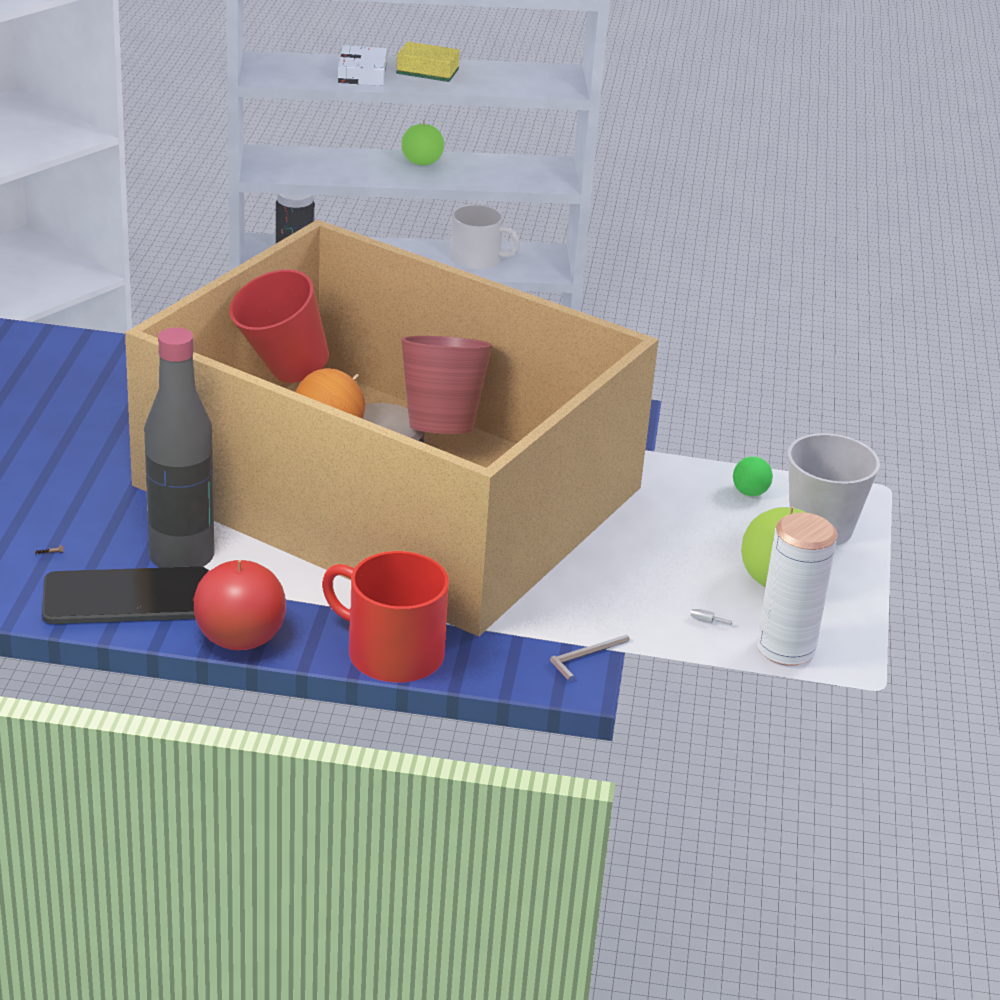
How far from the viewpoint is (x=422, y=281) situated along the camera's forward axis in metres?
2.08

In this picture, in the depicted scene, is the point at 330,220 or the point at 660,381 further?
the point at 330,220

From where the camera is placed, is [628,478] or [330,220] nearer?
[628,478]

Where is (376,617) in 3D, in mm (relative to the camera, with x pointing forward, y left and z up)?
(1752, 104, -99)

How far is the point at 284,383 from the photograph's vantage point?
216.7 centimetres

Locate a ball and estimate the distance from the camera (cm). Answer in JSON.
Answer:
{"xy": [752, 476], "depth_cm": 203.6}

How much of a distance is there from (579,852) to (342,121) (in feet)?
10.73

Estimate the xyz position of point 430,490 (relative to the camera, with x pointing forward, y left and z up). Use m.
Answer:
(1.796, 0.060, 0.008)

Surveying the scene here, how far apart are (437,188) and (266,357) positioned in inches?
58.59

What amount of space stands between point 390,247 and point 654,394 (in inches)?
62.46

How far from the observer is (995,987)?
2.51 m

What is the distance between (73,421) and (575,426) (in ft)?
1.81

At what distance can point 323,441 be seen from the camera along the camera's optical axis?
6.036 ft

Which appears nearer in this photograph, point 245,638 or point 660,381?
point 245,638

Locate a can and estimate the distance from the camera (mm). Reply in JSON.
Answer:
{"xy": [796, 588], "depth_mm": 1787}

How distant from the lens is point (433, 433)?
6.945ft

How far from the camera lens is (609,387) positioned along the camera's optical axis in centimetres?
190.5

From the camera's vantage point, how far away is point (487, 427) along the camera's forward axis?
6.961 feet

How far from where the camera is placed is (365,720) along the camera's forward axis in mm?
2852
